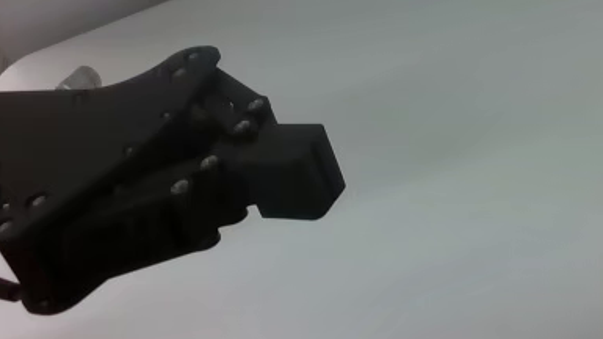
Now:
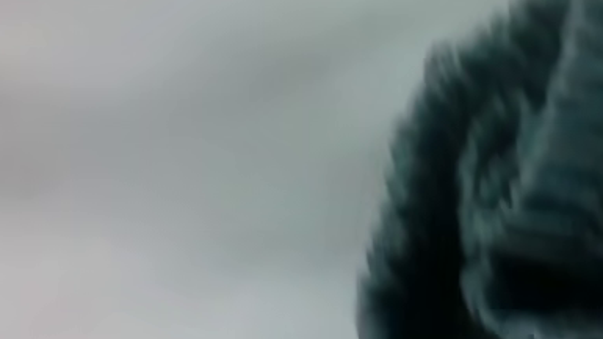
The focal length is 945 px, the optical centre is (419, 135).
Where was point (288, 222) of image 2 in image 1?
out of view
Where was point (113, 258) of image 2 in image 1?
out of view
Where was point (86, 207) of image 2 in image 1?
out of view
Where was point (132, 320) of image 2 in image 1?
out of view
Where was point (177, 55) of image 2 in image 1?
out of view
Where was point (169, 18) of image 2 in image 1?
out of view
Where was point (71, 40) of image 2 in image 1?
out of view
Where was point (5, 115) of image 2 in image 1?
out of view
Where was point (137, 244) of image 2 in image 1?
out of view
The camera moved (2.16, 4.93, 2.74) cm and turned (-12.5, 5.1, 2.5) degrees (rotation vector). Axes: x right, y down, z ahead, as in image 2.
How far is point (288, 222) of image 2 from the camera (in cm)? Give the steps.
Same point in image 1: out of view, so can't triangulate
Depth by eye ≈ 32.4 cm
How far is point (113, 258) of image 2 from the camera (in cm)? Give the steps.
Same point in image 1: out of view, so can't triangulate
Depth by eye ≈ 33.5 cm
